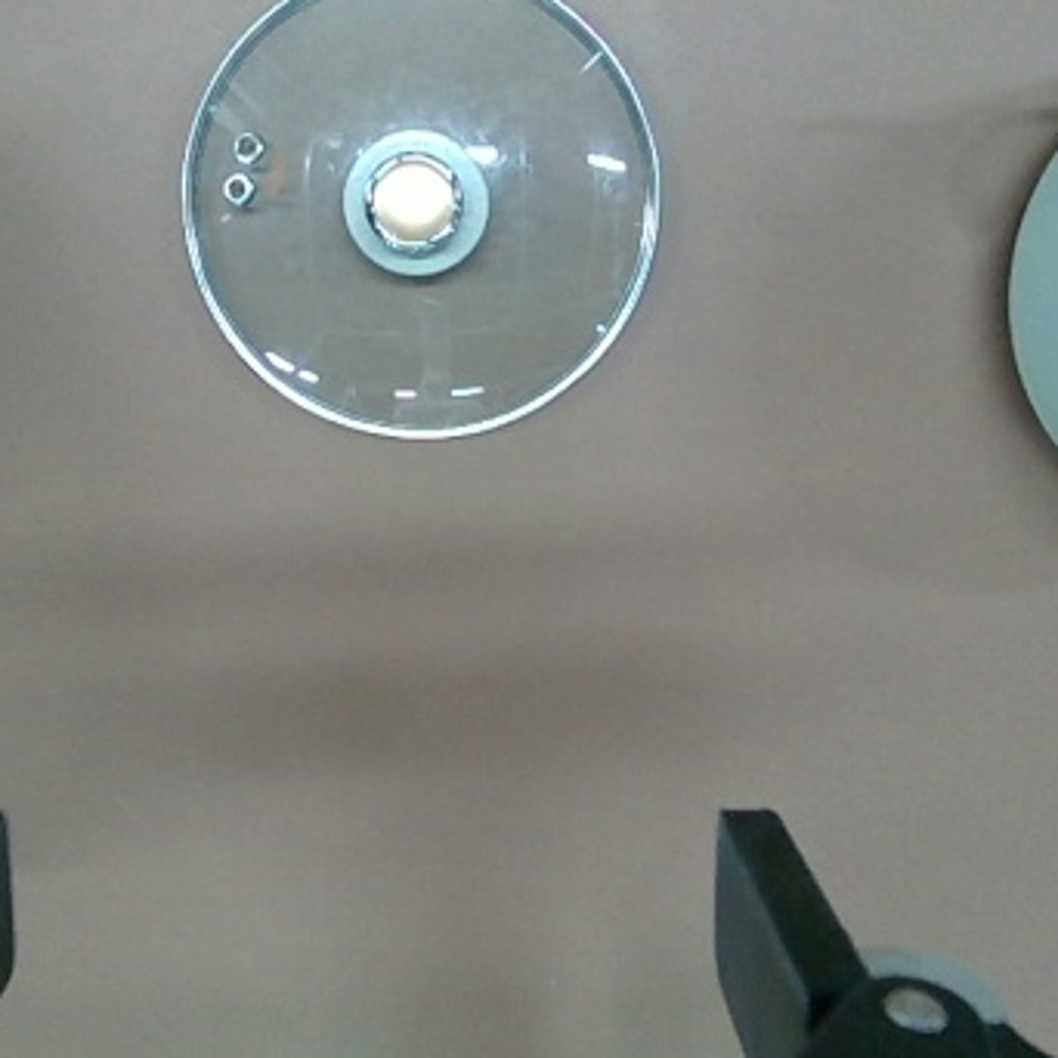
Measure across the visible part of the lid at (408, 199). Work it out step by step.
Actual size ≈ 24.1 cm
Endpoints: (184, 199), (657, 199)
Size in the image = 657 - 184 = 473 px
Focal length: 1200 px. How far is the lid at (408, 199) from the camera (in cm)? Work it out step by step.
Distance = focal length × actual size / size in the image = 1200 × 24.1 / 473 = 61.1 cm
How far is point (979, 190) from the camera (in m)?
0.61
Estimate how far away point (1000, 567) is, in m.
0.63
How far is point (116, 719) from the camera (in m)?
0.64
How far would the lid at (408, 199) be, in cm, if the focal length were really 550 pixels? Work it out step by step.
Distance = focal length × actual size / size in the image = 550 × 24.1 / 473 = 28.0 cm
